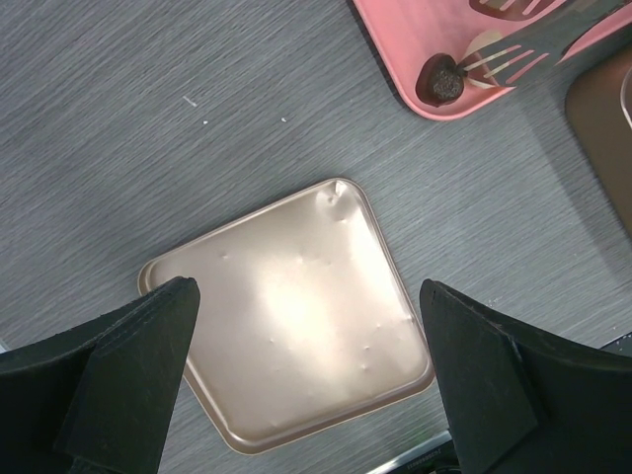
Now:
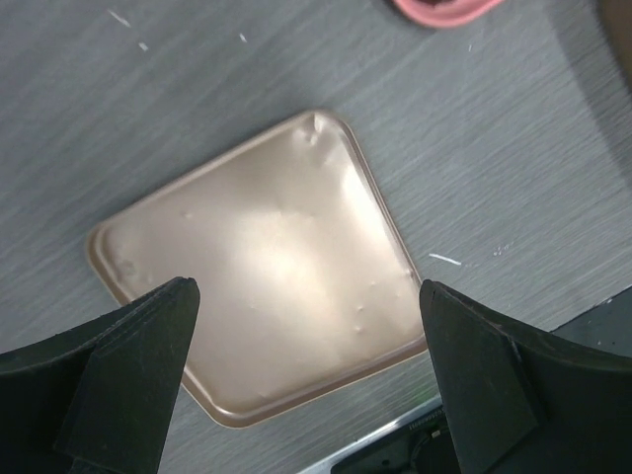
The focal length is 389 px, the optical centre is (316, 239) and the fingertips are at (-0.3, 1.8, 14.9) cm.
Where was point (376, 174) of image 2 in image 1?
[384, 232]
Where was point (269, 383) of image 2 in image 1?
[280, 413]
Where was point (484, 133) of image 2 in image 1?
[475, 203]
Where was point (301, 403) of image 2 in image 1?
[309, 433]
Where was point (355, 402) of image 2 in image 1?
[357, 438]
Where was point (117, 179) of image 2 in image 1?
[170, 223]
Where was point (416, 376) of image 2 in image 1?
[414, 416]
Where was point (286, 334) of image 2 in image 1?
[300, 367]
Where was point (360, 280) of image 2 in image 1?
[368, 322]
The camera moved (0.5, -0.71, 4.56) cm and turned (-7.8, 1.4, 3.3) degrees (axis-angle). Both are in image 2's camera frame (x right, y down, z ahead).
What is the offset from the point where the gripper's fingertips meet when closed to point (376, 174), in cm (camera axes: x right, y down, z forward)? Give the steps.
In image 1: (384, 232)
Lens distortion: small
With the camera's turn undone = (384, 232) rotated by (7.8, -1.4, -3.3) degrees = (373, 175)
Disparity in x = 373 - 376 = -3 px, too small to triangulate
Estimated depth ≈ 24.3 cm
Right of the camera = (x - centre x) · depth / focal length = (376 - 316) · 24.3 / 389 = 3.7 cm
Down from the camera = (y - centre y) · depth / focal length = (174 - 239) · 24.3 / 389 = -4.1 cm
From the fingertips = (right, down, depth) - fingertips = (3.7, -4.1, 24.3) - (-0.3, 1.8, 14.9) = (4.0, -5.9, 9.4) cm
Between the fingers? no
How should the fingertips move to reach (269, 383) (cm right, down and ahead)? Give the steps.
In image 1: (280, 413)
Lens distortion: small
With the camera's turn undone = (280, 413) rotated by (7.8, -1.4, -3.3) degrees = (281, 355)
Disparity in y = 355 - 383 = -28 px
Pixels from centre = 355 - 239 = 116 px
Depth = (focal length · move down - pixels from centre · move ahead) / disparity = (389 · (-0.71) - 116 · 4.56) / (-28) = (-276.19 - 528.96) / (-28) = -805.15 / (-28) = 28.8 cm
Right of the camera ≈ -3.6 cm
Down from the camera ≈ 10.8 cm
From the fingertips = (right, down, depth) - fingertips = (-3.6, 10.8, 28.8) - (-0.3, 1.8, 14.9) = (-3.3, 9.0, 13.9) cm
Between the fingers? no
